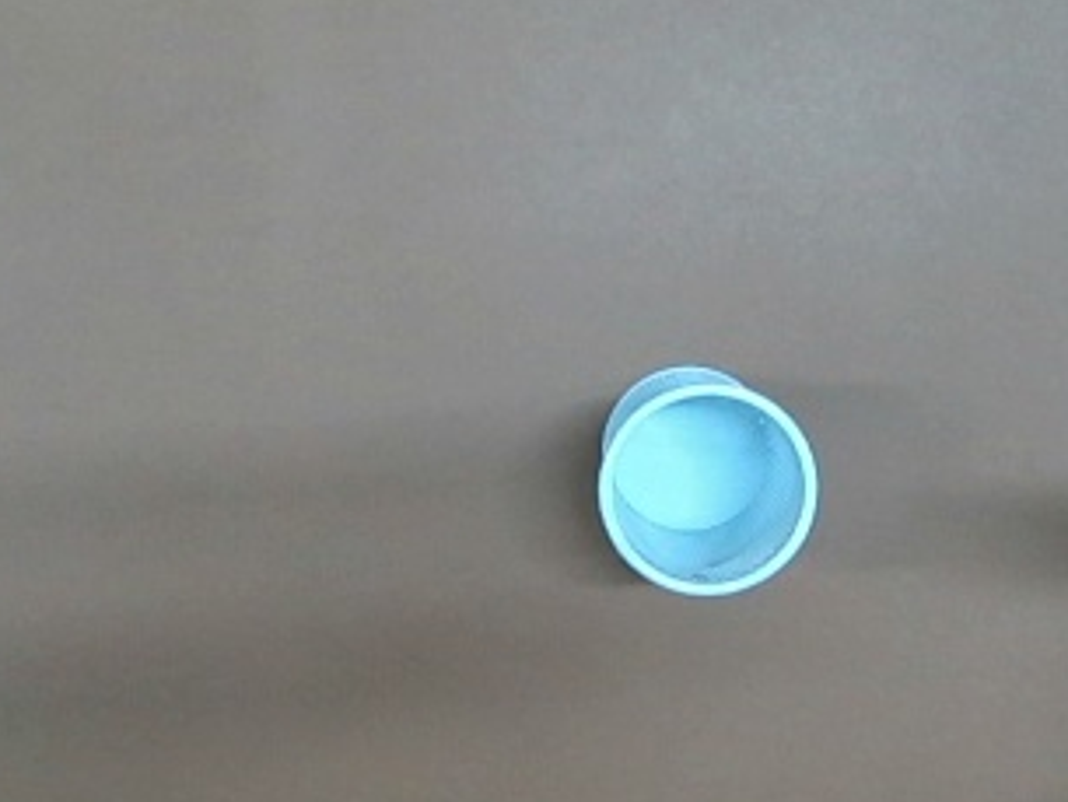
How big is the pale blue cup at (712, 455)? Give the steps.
Physical size ≈ 9.4 cm
Endpoints: (693, 593), (724, 374)
Apparent size = √((724 − 693)² + (593 − 374)²) = 221 px
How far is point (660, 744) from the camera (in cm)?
67.4
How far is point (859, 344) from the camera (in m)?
0.65
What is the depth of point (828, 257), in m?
0.64
